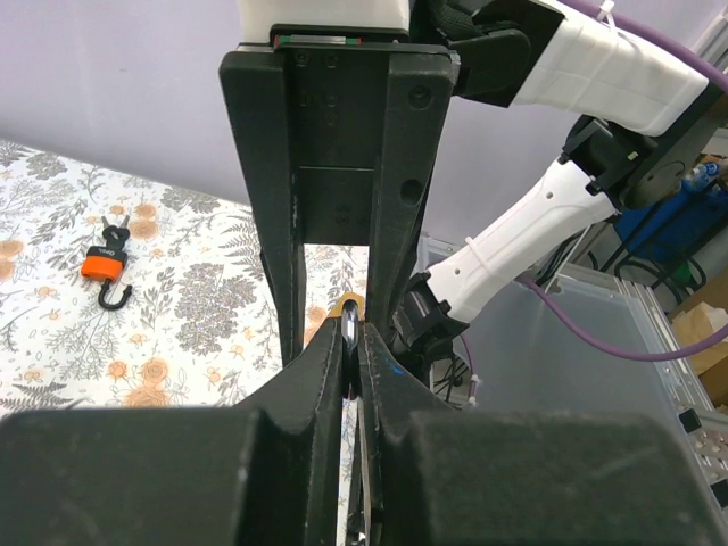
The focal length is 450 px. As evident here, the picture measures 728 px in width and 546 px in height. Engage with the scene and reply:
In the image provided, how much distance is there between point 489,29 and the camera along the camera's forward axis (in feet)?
0.743

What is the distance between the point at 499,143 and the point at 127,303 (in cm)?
58.1

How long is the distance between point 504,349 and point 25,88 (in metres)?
0.834

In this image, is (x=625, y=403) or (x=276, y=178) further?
(x=625, y=403)

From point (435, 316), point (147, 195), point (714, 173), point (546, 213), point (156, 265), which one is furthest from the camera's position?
point (714, 173)

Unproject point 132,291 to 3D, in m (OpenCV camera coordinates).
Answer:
(-0.286, 0.019, 0.570)

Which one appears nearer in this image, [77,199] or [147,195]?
[77,199]

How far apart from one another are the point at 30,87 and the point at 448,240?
72.1 cm

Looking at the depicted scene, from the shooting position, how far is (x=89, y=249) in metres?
0.569

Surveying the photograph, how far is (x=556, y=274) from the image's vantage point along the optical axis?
0.792 m

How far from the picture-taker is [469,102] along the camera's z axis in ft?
2.148

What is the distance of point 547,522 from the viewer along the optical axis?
1.13 inches

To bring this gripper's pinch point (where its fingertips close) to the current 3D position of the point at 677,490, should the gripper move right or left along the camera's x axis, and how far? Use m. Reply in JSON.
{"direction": "right", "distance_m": 0.023}

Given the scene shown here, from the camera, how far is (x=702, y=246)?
2244mm

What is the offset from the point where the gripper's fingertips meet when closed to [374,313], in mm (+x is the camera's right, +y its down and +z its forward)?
(9, -4, 19)

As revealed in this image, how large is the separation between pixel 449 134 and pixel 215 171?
0.386 meters

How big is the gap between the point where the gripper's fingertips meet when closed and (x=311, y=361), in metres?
0.045

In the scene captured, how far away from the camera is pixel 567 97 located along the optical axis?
29.7 cm

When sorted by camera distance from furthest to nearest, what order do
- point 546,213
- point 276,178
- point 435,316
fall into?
point 435,316, point 546,213, point 276,178

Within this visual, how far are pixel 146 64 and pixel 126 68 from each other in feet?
0.104

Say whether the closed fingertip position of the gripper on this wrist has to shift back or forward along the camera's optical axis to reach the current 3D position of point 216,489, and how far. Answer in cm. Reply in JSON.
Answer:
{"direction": "back", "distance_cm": 11.5}

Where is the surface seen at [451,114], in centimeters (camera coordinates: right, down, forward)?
(14.4, -24.4, 66.8)

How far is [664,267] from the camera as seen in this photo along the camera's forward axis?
237.6 centimetres

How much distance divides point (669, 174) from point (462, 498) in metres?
0.427

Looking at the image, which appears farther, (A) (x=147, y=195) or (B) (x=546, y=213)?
(A) (x=147, y=195)

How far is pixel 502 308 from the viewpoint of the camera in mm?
748

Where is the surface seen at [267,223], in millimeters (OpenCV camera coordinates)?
(-32, -20, 164)
